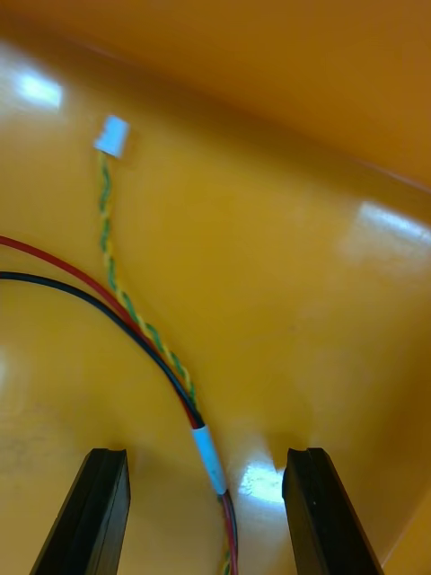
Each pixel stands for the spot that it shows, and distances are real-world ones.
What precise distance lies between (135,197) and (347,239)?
56 mm

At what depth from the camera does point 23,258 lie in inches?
3.61

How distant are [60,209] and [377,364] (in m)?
0.097

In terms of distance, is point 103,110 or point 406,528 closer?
point 103,110

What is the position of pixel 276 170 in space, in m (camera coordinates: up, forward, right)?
(0.029, 0.088, 0.017)

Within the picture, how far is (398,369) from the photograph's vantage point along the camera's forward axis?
103 mm

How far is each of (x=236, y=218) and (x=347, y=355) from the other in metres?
0.050

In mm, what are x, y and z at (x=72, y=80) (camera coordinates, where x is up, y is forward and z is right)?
(48, 81, -31)

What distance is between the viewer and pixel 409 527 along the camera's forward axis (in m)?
0.115

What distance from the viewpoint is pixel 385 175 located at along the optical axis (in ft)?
0.292

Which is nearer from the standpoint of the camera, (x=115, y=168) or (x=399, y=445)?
(x=115, y=168)

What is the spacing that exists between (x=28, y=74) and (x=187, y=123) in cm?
3.8

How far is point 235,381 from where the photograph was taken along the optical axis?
0.103 m

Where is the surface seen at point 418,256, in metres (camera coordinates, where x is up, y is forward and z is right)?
(0.008, 0.094, 0.057)

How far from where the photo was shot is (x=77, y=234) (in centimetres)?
9.0

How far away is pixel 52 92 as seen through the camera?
8.2 cm

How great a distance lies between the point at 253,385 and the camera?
10.3 cm

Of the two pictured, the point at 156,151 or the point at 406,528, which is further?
the point at 406,528

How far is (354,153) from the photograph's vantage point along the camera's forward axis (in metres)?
0.087

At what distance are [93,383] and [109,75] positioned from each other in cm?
8.0

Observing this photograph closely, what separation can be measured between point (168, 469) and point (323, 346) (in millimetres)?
61
